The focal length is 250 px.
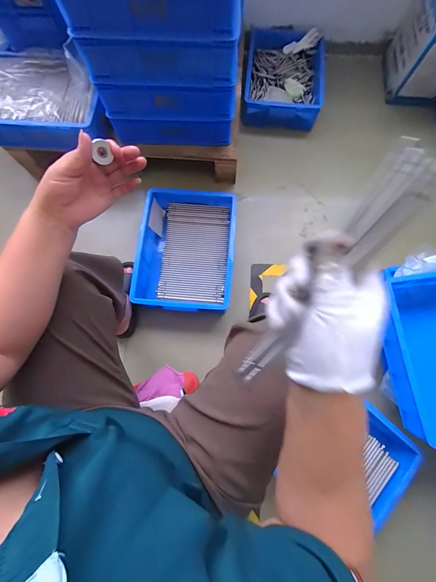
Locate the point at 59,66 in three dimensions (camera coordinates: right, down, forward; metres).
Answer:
(-0.553, -0.782, 0.870)

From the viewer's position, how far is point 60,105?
2.785 feet

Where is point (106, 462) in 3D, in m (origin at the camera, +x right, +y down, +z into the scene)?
(-0.100, 0.155, 0.225)

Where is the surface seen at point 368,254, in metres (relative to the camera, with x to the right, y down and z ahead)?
(0.107, -0.026, 0.178)

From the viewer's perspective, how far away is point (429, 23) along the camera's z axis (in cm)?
89.0

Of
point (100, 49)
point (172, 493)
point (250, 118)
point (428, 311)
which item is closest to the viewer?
point (172, 493)

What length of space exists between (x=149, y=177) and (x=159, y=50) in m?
0.418

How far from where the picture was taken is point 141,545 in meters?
0.165

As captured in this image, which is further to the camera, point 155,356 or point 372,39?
point 372,39

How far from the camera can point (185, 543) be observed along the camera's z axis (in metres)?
0.174

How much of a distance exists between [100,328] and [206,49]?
71.3 centimetres

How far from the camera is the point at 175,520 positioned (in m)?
0.189

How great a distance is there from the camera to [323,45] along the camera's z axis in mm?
1098

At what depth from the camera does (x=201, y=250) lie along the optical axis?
932 mm

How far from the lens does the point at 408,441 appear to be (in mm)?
693

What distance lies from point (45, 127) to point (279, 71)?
96.4 cm

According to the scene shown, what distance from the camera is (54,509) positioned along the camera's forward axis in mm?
160

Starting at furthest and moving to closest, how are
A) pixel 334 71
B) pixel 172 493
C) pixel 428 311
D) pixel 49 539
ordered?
pixel 334 71 > pixel 428 311 > pixel 172 493 > pixel 49 539

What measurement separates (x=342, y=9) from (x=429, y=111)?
58.1 centimetres

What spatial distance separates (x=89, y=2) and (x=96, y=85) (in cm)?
17.9

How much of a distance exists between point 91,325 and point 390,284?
73.3 cm

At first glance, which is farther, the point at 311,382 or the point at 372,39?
the point at 372,39

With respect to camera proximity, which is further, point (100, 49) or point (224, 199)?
point (224, 199)
